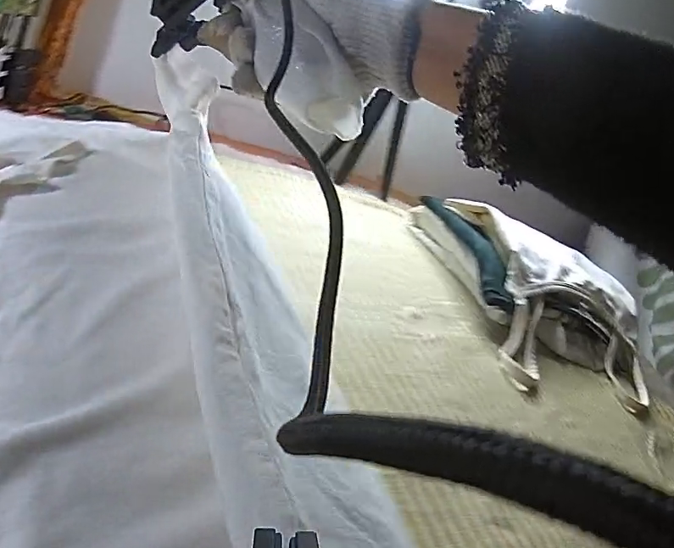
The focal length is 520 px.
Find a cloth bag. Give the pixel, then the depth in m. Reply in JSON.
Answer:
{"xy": [540, 285], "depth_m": 0.475}

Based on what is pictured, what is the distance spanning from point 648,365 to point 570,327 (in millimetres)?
325

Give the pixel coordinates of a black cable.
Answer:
(523,472)

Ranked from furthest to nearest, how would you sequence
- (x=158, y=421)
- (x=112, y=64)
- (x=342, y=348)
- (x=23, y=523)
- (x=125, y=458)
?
(x=112, y=64) → (x=342, y=348) → (x=158, y=421) → (x=125, y=458) → (x=23, y=523)

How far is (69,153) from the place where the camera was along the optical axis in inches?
16.09

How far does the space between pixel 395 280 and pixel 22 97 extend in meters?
0.45

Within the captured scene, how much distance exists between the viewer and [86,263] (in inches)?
10.95

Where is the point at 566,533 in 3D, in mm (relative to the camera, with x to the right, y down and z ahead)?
(142, 143, 262)

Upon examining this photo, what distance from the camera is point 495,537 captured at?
0.23 meters

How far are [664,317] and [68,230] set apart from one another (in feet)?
2.94

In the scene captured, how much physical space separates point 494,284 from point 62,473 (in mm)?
389

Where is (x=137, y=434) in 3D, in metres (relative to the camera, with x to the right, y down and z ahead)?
(-0.079, 0.062, 0.190)

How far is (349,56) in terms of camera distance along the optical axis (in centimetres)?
27.2

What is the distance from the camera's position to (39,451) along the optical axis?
0.16 m

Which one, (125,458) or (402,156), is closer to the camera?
(125,458)

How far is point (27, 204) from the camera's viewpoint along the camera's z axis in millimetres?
308

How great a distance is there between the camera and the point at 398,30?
9.85 inches

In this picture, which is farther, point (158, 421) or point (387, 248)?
point (387, 248)

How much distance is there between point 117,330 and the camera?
0.788 ft
